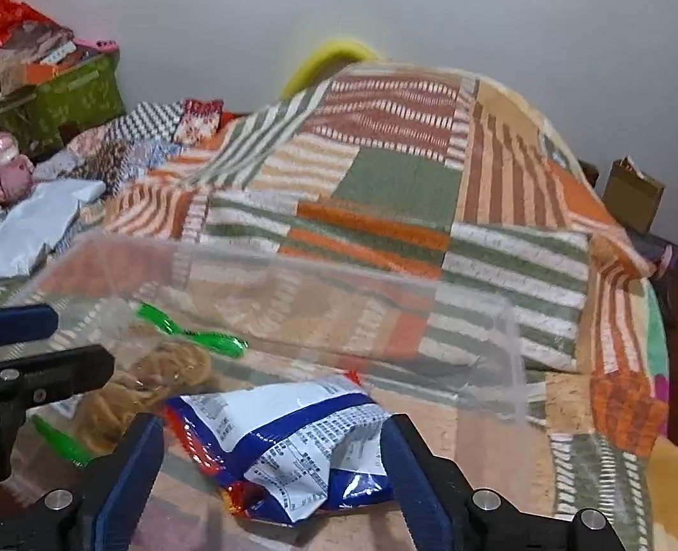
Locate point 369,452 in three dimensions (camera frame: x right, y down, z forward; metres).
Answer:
(0.015, 0.074, 0.156)

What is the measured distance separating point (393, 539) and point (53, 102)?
1.61 m

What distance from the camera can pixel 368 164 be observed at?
1.282 feet

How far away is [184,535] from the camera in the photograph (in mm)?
141

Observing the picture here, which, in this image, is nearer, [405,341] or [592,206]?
[405,341]

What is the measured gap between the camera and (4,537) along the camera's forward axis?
43 mm

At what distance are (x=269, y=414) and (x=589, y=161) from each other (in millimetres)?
1629

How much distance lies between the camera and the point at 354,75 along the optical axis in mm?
536

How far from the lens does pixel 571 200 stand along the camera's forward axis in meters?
0.39

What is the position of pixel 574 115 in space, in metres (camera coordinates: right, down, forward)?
(0.897, -0.614, 1.196)

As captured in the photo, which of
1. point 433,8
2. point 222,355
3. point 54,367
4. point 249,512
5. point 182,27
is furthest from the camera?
point 182,27

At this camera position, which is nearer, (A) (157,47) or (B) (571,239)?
(B) (571,239)

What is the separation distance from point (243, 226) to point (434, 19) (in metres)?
1.25

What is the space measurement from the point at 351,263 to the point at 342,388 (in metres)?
0.12

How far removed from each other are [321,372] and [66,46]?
1.87 metres

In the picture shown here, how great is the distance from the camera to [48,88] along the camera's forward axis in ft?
3.40

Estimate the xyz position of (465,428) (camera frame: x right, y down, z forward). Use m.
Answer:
(0.075, 0.084, 0.205)

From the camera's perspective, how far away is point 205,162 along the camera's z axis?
46.1 cm

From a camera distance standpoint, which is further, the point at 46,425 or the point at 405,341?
the point at 405,341

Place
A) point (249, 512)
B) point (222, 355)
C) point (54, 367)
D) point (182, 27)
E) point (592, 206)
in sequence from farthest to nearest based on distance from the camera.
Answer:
point (182, 27)
point (592, 206)
point (222, 355)
point (249, 512)
point (54, 367)

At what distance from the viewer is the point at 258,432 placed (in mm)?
147

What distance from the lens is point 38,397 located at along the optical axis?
9.5 centimetres

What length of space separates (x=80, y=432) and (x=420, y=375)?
0.20m
